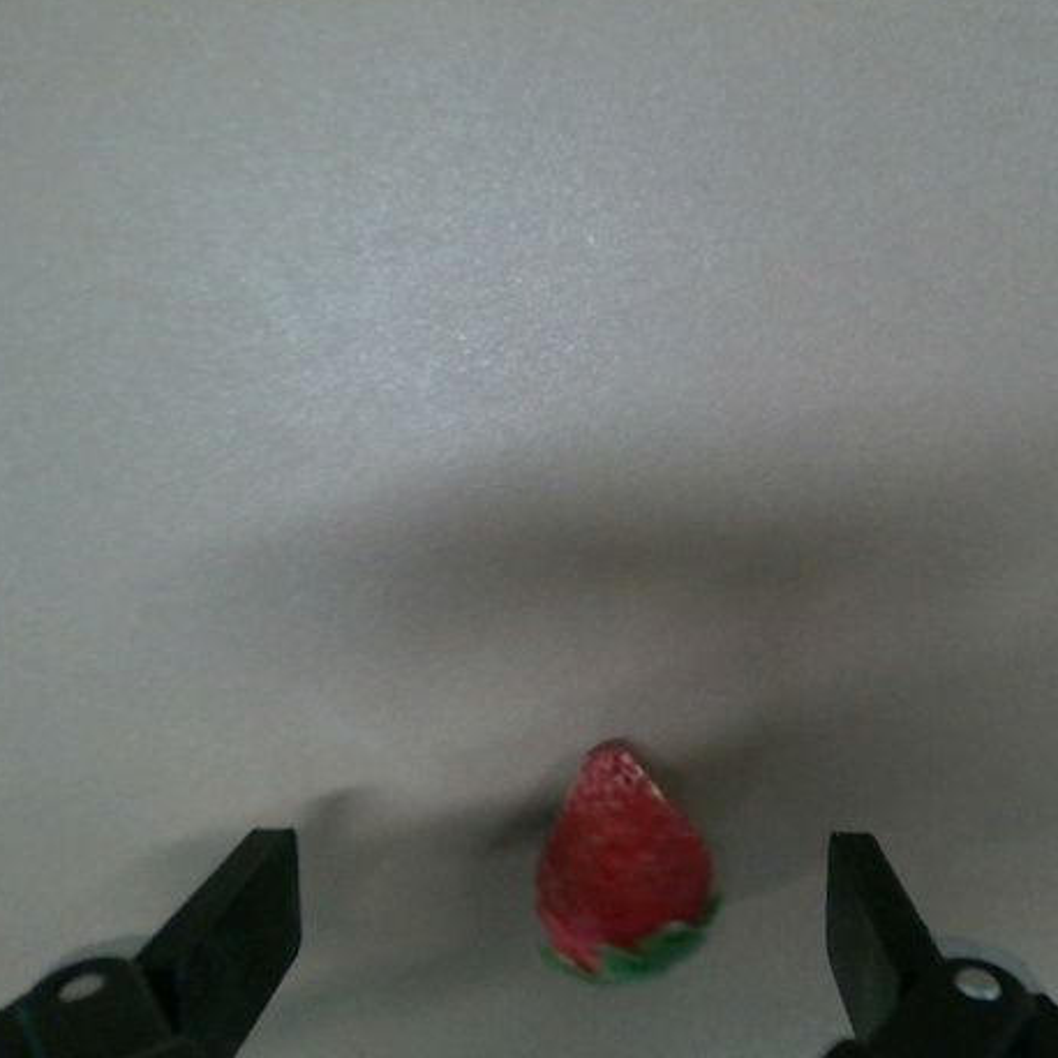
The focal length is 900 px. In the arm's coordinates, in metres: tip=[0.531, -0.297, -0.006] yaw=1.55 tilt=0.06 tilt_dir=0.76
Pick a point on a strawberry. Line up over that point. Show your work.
Strawberry: pixel (627, 906)
Spot straight below the gripper: (565, 852)
Gap right in the picture ≈ 0.011 m
Gap up in the picture ≈ 0.002 m
Picture right, in the arm's axes = (cos(yaw), sin(yaw)) = (cos(1.55), sin(1.55)) = (0.021, 1.000)
Picture up, in the arm's axes = (-sin(yaw), cos(yaw)) = (-1.000, 0.021)
Move = gap right × picture right + gap up × picture up = 0.011 × (0.021, 1.000) + 0.002 × (-1.000, 0.021) = (-0.002, 0.011) m
Target = tip + move = (0.531, -0.297) + (-0.002, 0.011) = (0.529, -0.286) m
Distance to move = √((-0.002)² + 0.011²) = 0.011 m
Lined up before moving (within 0.02 m)? 0.011 < 0.02, so yes
